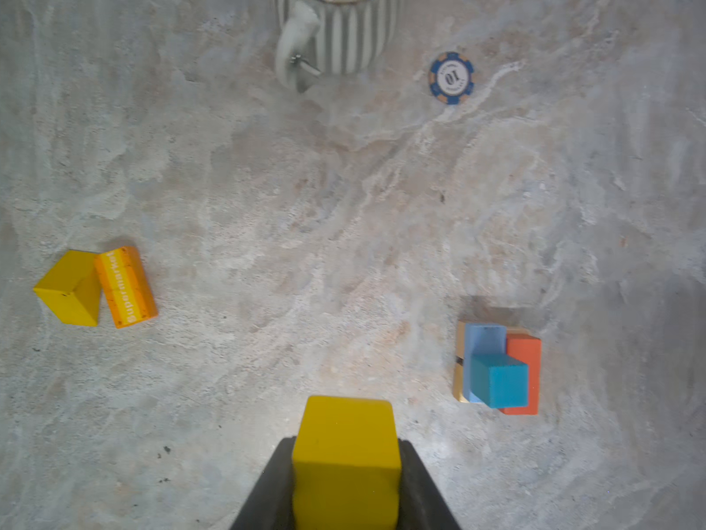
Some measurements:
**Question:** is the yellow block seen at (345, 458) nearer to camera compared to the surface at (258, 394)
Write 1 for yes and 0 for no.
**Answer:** 1

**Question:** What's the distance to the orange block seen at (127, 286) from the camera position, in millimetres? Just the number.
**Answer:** 231

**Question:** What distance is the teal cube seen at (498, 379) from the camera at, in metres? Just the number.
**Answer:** 0.221

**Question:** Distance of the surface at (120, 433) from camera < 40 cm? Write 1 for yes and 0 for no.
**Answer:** 1

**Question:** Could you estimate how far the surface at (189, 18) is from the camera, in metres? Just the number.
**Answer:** 0.252

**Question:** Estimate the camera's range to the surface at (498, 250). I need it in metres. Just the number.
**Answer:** 0.279

